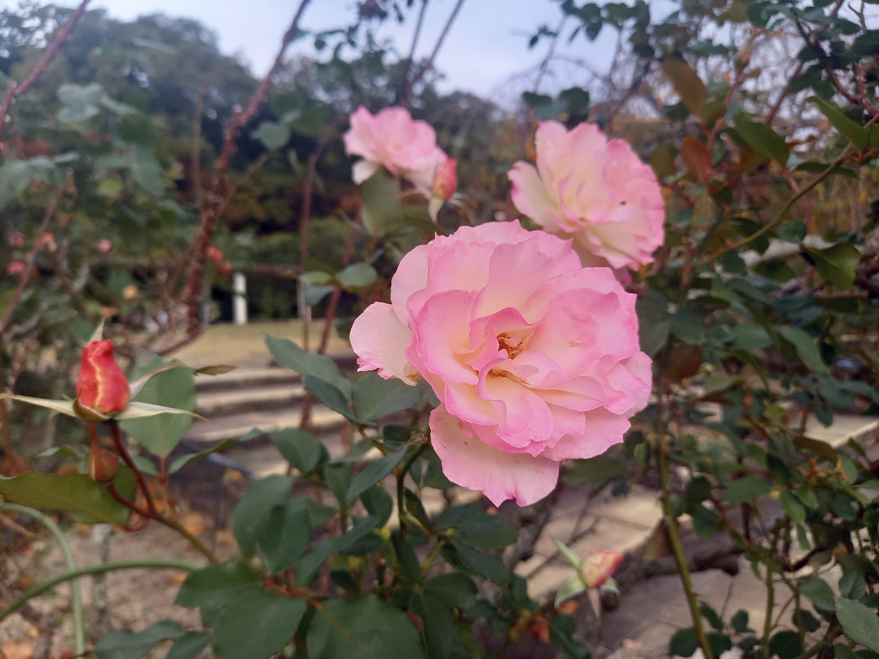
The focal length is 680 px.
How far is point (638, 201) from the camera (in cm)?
33.3
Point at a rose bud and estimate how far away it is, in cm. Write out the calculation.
Location: (102, 380)
Edge pixels: (94, 341), (108, 415)
Apparent span = √((108 − 94)² + (415 − 341)²) = 75 px
Real span ≈ 2.7 cm
Distance from the camera = focal length × real span ÷ apparent span = 680 × 2.7 ÷ 75 = 24.5 cm
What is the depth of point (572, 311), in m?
0.243
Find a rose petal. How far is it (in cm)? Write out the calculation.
Location: (490, 464)
Edge pixels: (430, 436), (549, 493)
Apparent span = √((549 − 430)² + (493 − 436)²) = 132 px
Real span ≈ 4.4 cm
Distance from the camera = focal length × real span ÷ apparent span = 680 × 4.4 ÷ 132 = 22.7 cm
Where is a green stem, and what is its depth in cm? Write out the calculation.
Location: (401, 485)
Edge pixels: (400, 534), (422, 443)
Apparent span = √((422 − 400)² + (534 − 443)²) = 94 px
Real span ≈ 3.7 cm
Distance from the camera = focal length × real span ÷ apparent span = 680 × 3.7 ÷ 94 = 26.8 cm
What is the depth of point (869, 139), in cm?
29.6
